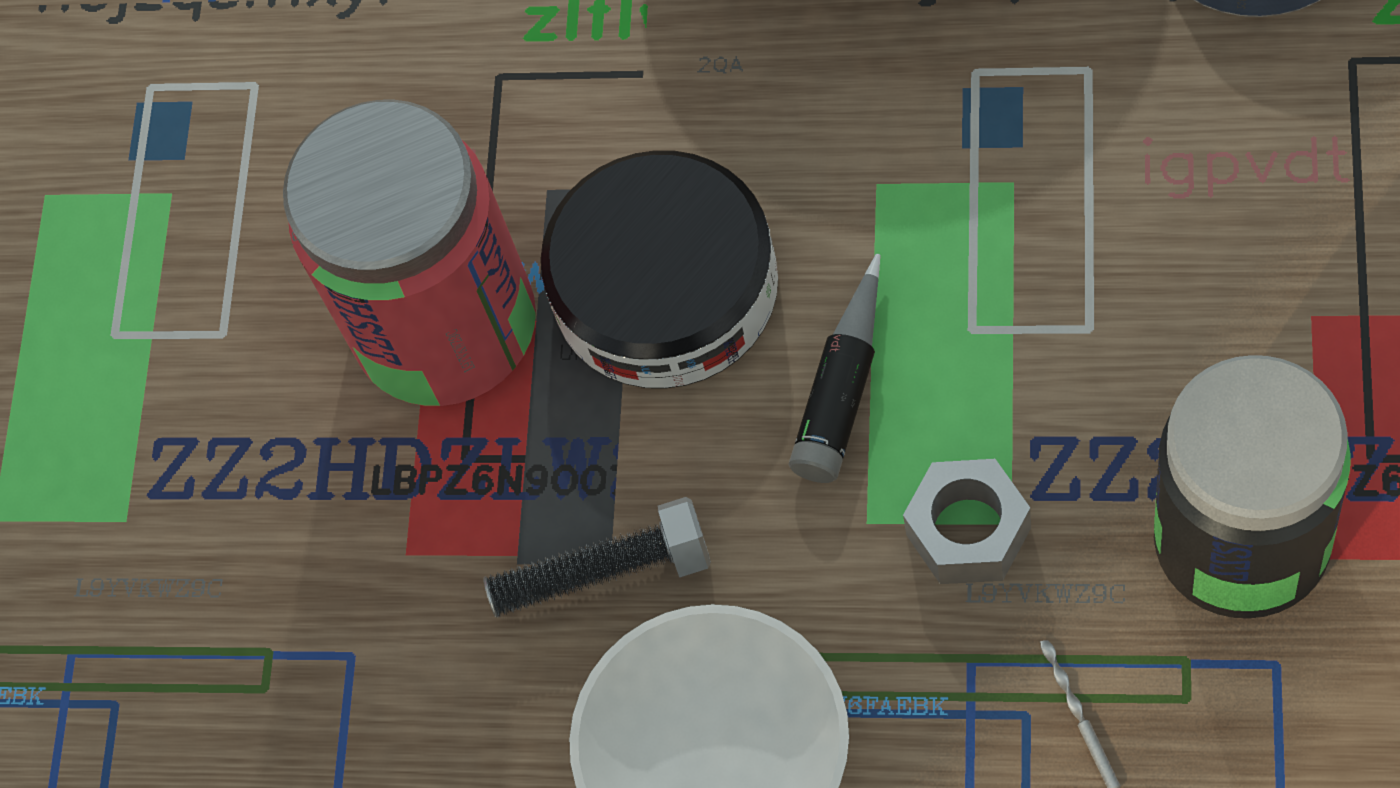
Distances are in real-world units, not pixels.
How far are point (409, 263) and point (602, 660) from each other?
15.3 centimetres

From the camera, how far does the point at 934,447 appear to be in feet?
3.359

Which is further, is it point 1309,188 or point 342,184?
point 1309,188

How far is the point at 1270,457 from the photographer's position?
903 mm

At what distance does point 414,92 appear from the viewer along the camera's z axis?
1.111 metres

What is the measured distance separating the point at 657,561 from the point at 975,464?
118 mm

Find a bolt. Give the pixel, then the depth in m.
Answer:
(605, 561), 1.002 m

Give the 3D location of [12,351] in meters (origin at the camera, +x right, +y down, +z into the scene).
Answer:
(-0.264, -0.016, 1.087)

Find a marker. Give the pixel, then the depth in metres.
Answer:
(838, 387), 1.018 metres

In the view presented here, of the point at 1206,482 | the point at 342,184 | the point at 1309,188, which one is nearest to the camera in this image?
the point at 1206,482

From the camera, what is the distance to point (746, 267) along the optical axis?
3.357 feet

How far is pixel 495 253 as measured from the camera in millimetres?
990

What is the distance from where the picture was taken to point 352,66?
1119mm

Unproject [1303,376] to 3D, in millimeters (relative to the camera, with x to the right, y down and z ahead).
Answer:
(195, -6, 912)

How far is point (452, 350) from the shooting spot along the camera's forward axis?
101.0 cm

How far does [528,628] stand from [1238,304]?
0.284 meters

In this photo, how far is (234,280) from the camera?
3.567 feet

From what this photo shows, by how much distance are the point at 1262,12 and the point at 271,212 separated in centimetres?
38.7
